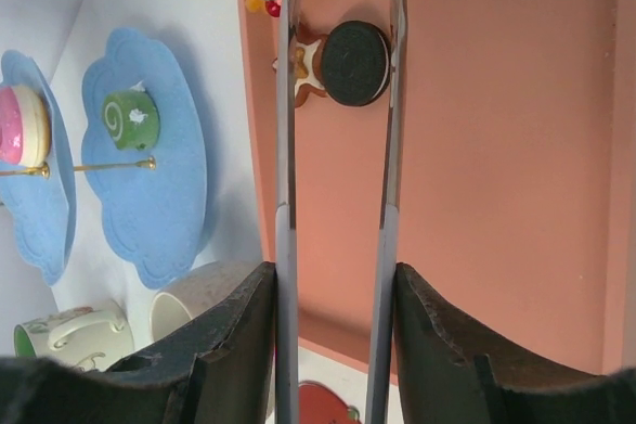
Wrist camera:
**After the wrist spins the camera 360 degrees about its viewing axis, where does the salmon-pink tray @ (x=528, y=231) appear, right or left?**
right

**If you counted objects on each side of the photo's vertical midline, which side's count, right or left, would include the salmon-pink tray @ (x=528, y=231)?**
right

